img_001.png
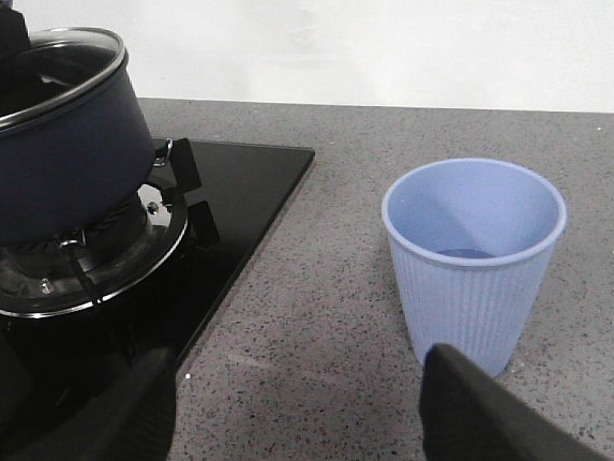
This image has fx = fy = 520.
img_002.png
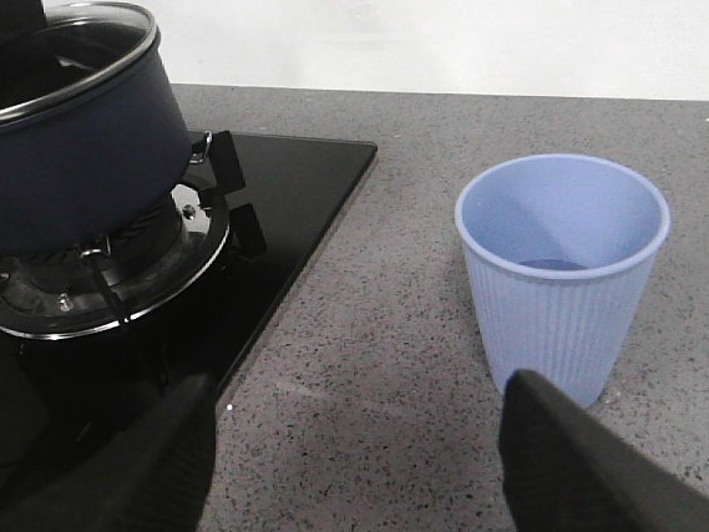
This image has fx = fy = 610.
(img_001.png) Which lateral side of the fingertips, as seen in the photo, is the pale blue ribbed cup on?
right
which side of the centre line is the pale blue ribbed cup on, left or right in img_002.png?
right
